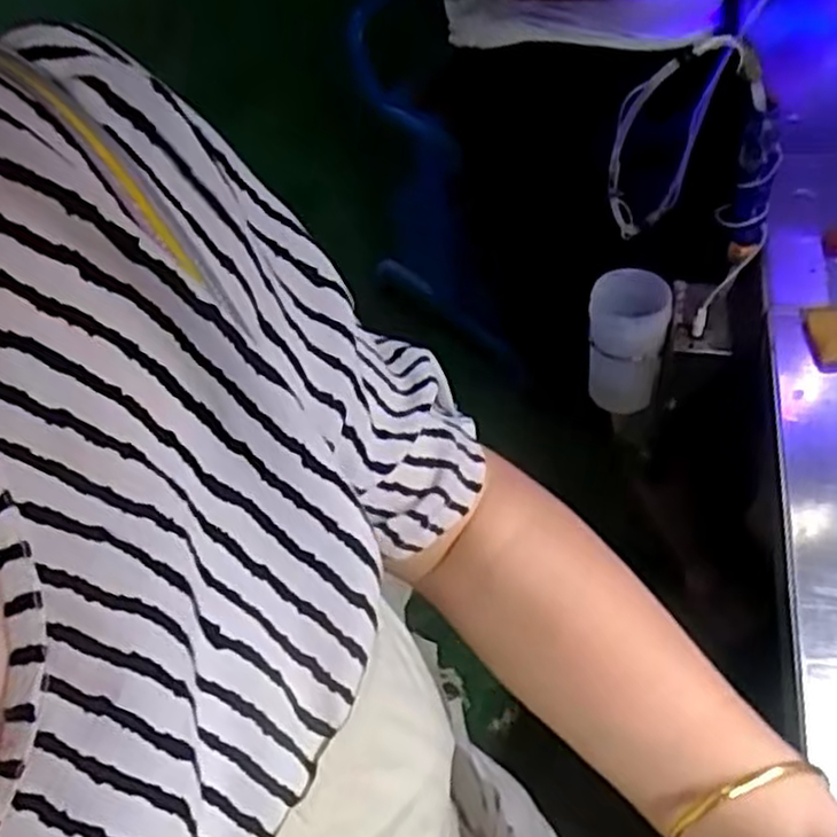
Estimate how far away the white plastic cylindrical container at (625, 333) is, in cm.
82.1
